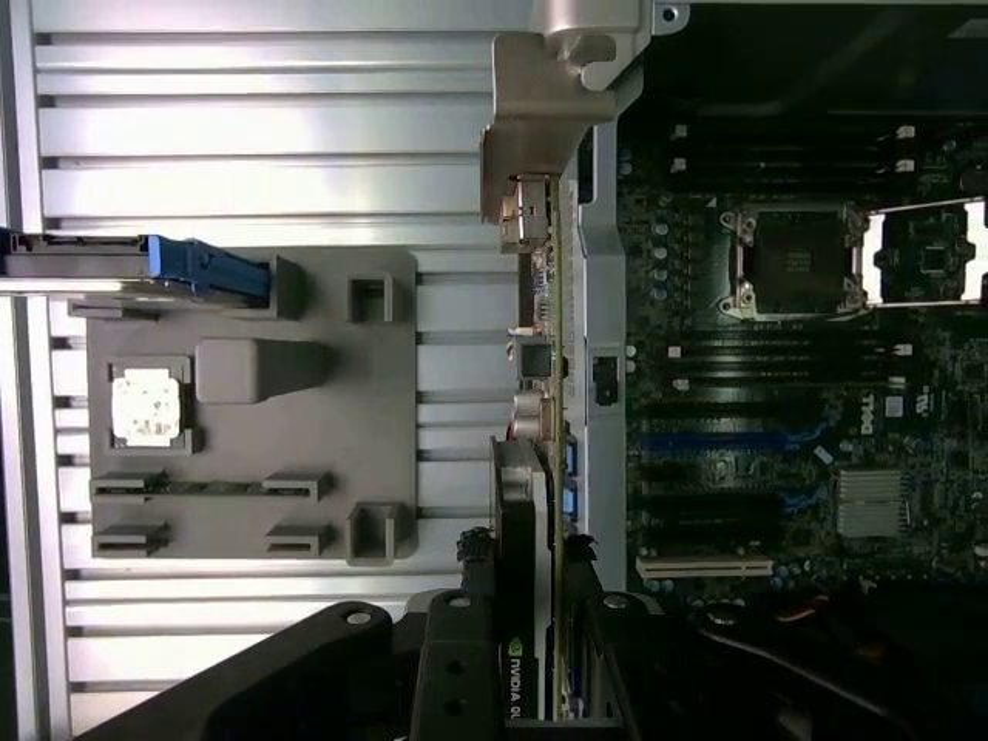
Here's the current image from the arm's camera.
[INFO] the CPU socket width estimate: 8.4 centimeters
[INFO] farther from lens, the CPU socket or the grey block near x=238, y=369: the CPU socket
